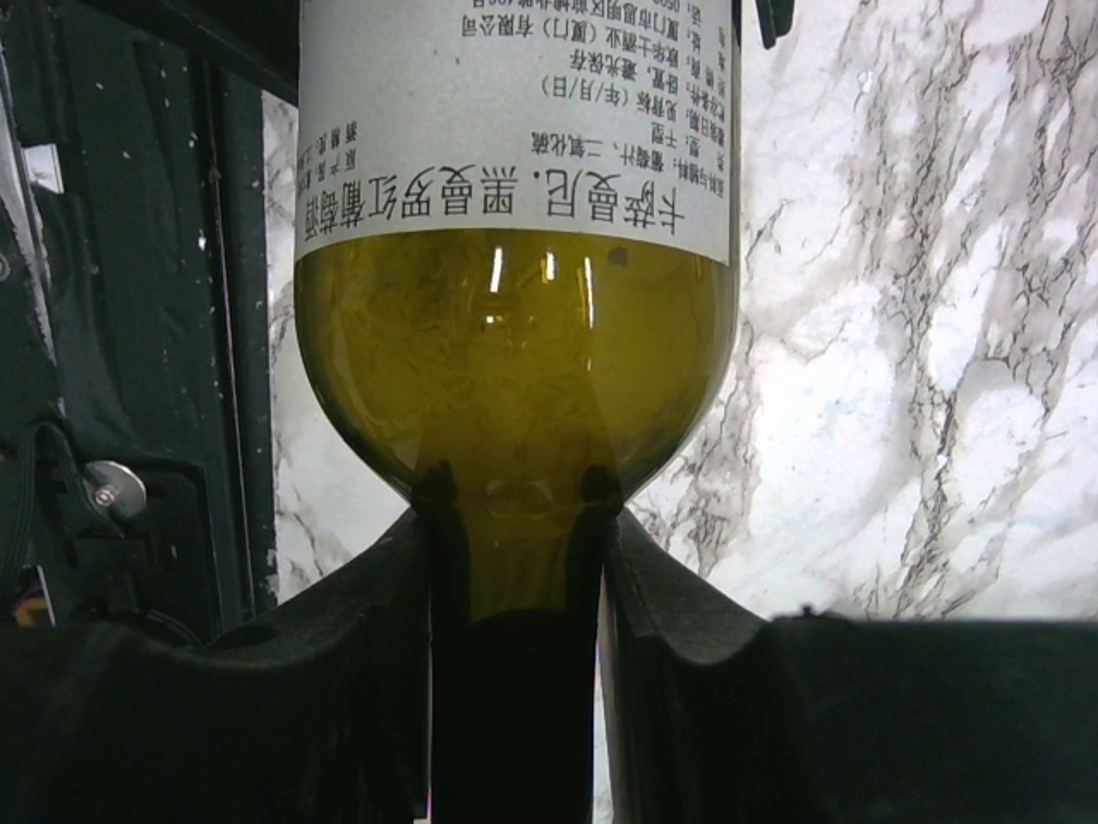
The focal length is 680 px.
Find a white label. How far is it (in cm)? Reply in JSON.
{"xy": [567, 115], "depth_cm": 8.3}
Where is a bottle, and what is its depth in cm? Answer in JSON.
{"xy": [517, 284], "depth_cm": 8.6}
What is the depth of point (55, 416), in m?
0.27
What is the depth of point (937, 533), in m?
0.34
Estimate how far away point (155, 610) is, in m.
0.30
